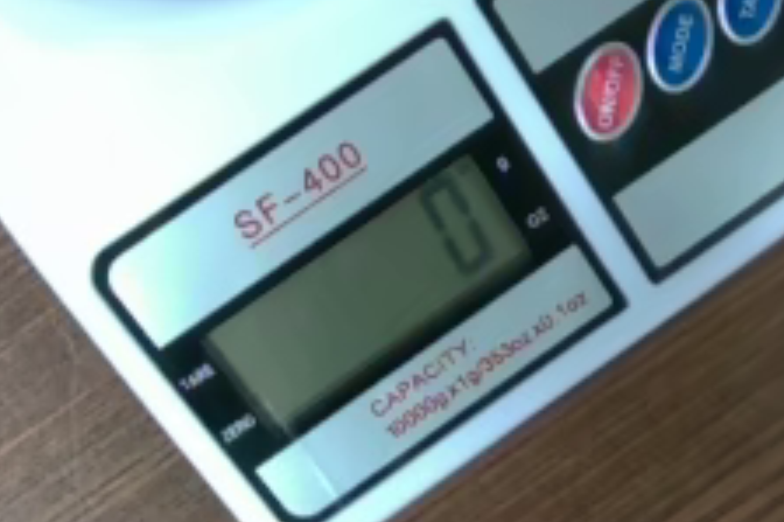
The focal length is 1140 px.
the display at (x=439, y=246) end-to-end length (inches) ... 2.0
depth at the red button at (x=610, y=89) (inches) ... 7.3
the display at (x=439, y=246) real width (inches) ... 0.7
